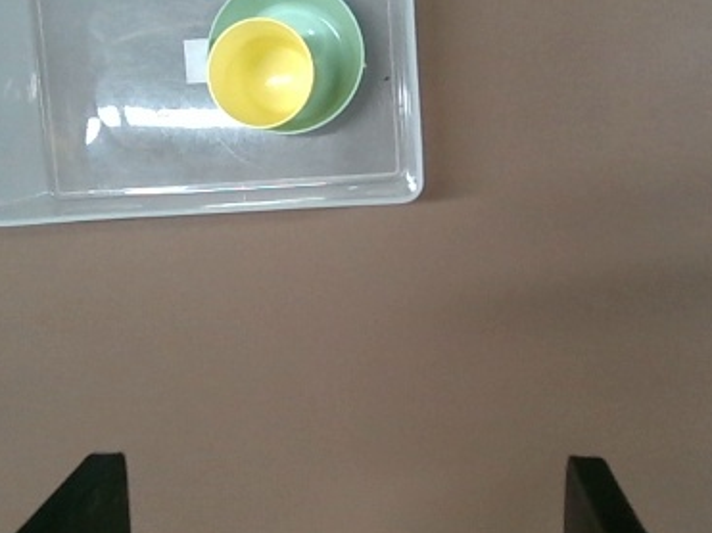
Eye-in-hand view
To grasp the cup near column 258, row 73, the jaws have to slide left.
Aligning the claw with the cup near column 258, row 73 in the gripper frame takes 0.089 m left and 0.136 m up.
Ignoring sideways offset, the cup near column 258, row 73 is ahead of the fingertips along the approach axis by 0.389 m.
